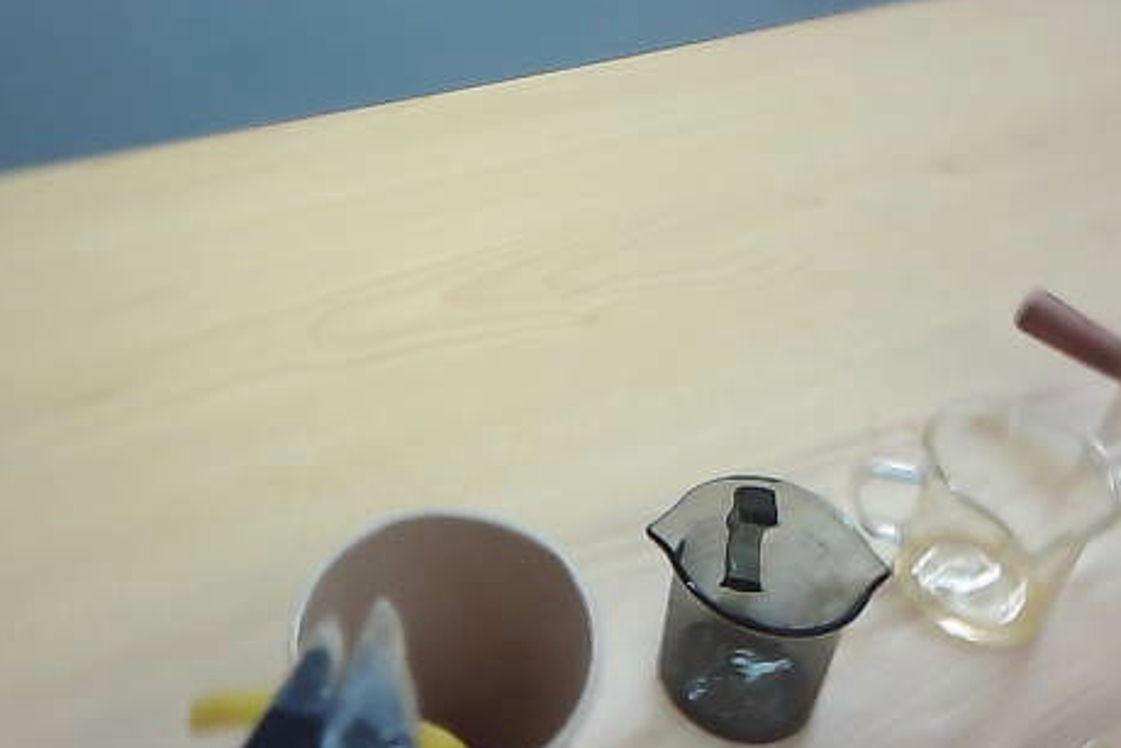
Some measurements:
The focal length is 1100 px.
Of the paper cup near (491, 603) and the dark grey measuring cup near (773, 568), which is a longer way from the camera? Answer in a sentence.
Of the paper cup near (491, 603) and the dark grey measuring cup near (773, 568), the one with the larger depth is the dark grey measuring cup.
